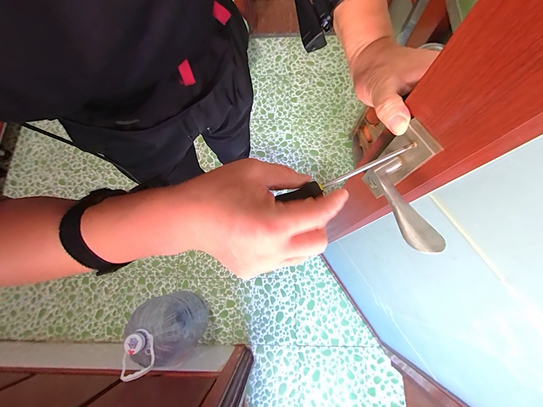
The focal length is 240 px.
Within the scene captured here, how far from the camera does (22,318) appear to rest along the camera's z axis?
1.05 metres

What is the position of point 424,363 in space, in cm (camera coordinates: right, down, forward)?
(41.5, 43.4, 65.9)

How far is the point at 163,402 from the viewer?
0.94 m

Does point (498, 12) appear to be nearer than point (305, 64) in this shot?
Yes

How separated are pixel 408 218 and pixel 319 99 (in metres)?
1.28

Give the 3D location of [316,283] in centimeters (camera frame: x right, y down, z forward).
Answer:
(21.4, 38.1, 115.4)

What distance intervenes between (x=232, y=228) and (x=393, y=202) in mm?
182

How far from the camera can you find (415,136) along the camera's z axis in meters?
0.24

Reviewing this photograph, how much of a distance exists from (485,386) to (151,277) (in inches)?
48.17

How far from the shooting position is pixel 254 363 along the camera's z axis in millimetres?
1049

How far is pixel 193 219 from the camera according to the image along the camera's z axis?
20.2 cm

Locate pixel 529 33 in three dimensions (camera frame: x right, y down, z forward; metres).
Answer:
(0.143, -0.094, 0.135)

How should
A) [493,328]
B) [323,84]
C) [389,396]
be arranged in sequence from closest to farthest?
[493,328], [389,396], [323,84]

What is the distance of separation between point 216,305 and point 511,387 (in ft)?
3.37

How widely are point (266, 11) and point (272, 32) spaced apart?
0.423 feet

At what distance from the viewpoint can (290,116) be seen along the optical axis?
1.39 m

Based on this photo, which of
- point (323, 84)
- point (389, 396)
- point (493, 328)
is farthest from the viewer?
point (323, 84)

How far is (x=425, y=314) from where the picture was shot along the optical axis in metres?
0.47

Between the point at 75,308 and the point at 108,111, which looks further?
the point at 75,308

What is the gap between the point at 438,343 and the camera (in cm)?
50.0

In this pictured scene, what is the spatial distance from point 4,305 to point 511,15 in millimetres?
1712

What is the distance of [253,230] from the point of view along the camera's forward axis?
0.18m

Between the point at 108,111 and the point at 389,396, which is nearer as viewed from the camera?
the point at 108,111
